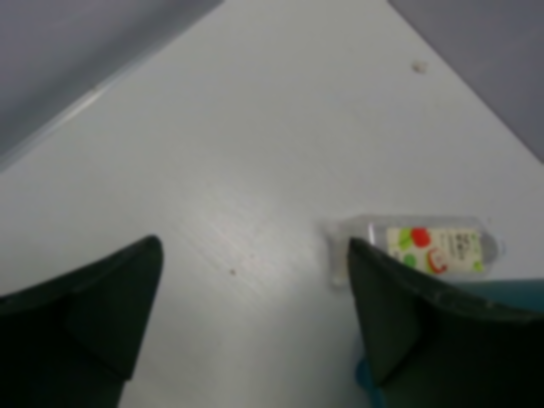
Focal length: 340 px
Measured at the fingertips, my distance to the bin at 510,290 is twenty-six centimetres.
